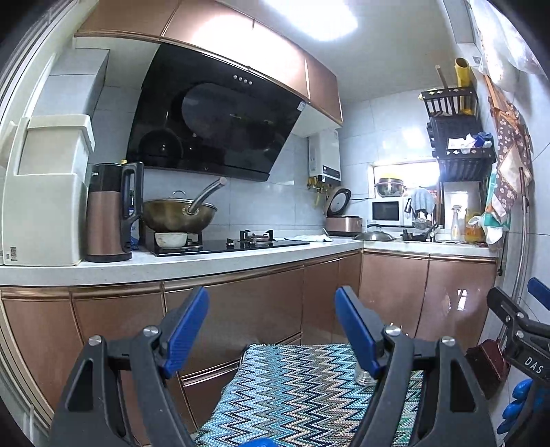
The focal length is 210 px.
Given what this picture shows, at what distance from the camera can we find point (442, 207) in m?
1.260

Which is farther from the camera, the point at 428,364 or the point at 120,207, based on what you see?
the point at 120,207

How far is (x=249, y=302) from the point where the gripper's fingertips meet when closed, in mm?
593

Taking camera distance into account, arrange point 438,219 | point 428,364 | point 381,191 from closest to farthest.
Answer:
point 428,364, point 438,219, point 381,191

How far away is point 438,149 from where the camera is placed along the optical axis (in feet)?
2.817

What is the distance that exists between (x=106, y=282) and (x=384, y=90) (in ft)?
7.670

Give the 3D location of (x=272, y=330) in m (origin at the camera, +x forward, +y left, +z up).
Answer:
(0.760, 0.001, -0.385)

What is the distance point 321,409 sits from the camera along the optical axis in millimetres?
367

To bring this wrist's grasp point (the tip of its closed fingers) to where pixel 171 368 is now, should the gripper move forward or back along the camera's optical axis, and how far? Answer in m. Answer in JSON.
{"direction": "back", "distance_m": 0.062}

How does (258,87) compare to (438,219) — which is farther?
(438,219)

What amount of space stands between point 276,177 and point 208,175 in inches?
21.54

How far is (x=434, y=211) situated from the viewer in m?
1.268

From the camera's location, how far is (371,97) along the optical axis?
1.649m

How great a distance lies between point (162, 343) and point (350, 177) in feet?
6.816

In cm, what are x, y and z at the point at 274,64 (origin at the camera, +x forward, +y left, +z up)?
(91.9, -1.3, 94.3)

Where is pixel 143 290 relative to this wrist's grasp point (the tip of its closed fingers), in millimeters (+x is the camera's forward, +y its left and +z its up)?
(316, 324, -114)

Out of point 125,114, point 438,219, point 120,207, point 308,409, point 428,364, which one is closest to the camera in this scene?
point 428,364

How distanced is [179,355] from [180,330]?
0.013m

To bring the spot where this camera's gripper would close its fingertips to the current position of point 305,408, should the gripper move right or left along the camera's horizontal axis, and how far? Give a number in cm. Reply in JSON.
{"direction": "right", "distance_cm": 8.0}

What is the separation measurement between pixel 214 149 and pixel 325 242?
771 millimetres

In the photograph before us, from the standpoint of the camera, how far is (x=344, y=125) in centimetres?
190.8

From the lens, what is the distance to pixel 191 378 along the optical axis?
0.524 m

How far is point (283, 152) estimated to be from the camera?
5.157 ft

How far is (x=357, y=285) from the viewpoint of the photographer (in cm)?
126.1

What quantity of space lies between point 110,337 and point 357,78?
87.75 inches

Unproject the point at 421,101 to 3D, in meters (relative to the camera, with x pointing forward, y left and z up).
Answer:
(1.285, -1.365, 1.182)
